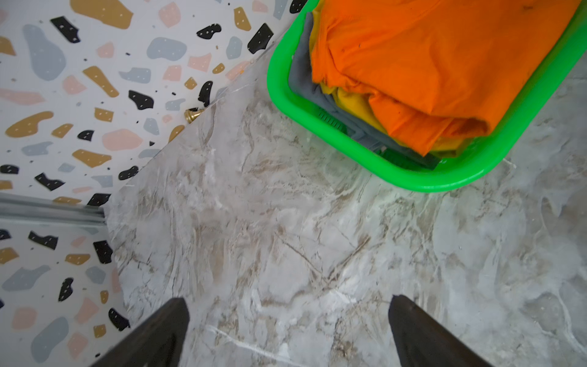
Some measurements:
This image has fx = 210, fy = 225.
The TCP, moving up or down in the tool frame to center on the mustard yellow t-shirt at 352,105, needs to go 59 mm up.
From the fingertips, the distance to the orange t-shirt at 444,63 comes to 251 mm.
The gripper's remaining advance to be level with the mustard yellow t-shirt at 352,105 is 203 mm.
